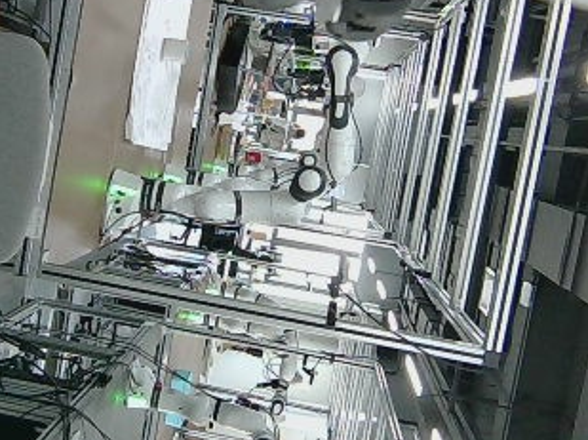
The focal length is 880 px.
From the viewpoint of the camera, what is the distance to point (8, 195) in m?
1.200

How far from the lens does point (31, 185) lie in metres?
1.199

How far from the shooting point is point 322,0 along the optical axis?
0.620ft

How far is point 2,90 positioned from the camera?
118.8 centimetres
